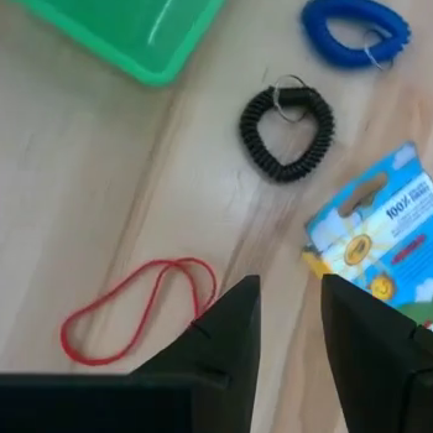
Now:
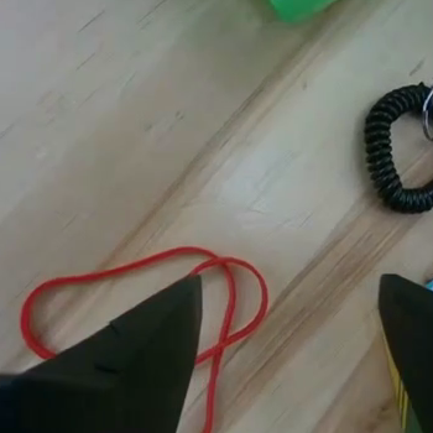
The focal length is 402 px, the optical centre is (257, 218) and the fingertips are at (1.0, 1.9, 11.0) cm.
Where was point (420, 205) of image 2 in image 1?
[300, 172]
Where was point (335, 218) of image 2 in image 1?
[246, 202]
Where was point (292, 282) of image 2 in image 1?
[231, 259]
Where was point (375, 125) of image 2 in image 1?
[246, 131]
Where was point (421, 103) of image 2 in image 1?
[272, 101]
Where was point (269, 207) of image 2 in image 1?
[195, 213]
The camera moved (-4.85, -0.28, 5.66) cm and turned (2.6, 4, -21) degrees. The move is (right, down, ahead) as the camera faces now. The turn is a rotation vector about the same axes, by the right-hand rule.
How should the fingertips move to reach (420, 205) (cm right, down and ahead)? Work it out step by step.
Match in image 1: (300, 172)
Lens distortion: small
Corrected for the turn = (300, 172) rotated by (-2.6, -4, 21) degrees = (282, 203)
Disparity in x = 282 − 420 = -138 px
Pixels from centre = 282 − 257 = 25 px
Depth = (focal length × move right − pixels from centre × move ahead) ÷ disparity = (402 × (-4.85) − 25 × 5.66) ÷ (-138) = (-1949.7 − 141.5) ÷ (-138) = -2091.2 ÷ (-138) = 15.2 cm
Right of the camera = (x − centre x) × depth ÷ focal length = (420 − 257) × 15.2 ÷ 402 = 6.2 cm
Down from the camera = (y − centre y) × depth ÷ focal length = (205 − 218) × 15.2 ÷ 402 = -0.5 cm
From the fingertips = (right, down, depth) − fingertips = (6.2, -0.5, 15.2) − (1.0, 1.9, 11.0) = (5.2, -2.4, 4.2) cm
Between the fingers? no
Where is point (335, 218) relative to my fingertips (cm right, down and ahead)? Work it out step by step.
Match in image 1: (246, 202)
Lens distortion: small
Corrected for the turn = (246, 202) rotated by (-2.6, -4, 21) degrees = (222, 212)
Disparity in x = 222 − 335 = -113 px
Pixels from centre = 222 − 257 = -35 px
Depth = (focal length × move right − pixels from centre × move ahead) ÷ disparity = (402 × (-4.85) − (-35) × 5.66) ÷ (-113) = (-1949.7 − (-198.1)) ÷ (-113) = -1751.6 ÷ (-113) = 15.5 cm
Right of the camera = (x − centre x) × depth ÷ focal length = (335 − 257) × 15.5 ÷ 402 = 3.0 cm
Down from the camera = (y − centre y) × depth ÷ focal length = (218 − 218) × 15.5 ÷ 402 = 0.0 cm
From the fingertips = (right, down, depth) − fingertips = (3.0, 0.0, 15.5) − (1.0, 1.9, 11.0) = (2.0, -1.9, 4.5) cm
Between the fingers? no
